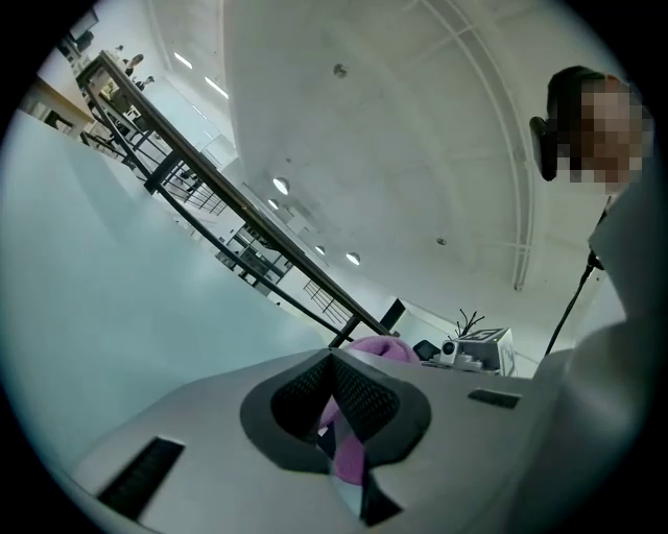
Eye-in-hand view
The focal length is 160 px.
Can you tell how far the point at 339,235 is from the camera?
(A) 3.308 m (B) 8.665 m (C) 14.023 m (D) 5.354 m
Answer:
(D) 5.354 m
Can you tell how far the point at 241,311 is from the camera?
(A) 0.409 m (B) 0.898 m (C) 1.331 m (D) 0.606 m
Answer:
(A) 0.409 m
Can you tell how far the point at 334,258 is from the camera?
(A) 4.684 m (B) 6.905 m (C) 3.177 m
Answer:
(B) 6.905 m
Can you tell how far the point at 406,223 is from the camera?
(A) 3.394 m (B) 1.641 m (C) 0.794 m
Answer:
(A) 3.394 m
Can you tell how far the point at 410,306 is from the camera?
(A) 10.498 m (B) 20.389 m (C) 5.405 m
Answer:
(C) 5.405 m
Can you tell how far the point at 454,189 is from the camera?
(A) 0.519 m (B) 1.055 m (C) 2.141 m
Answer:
(C) 2.141 m
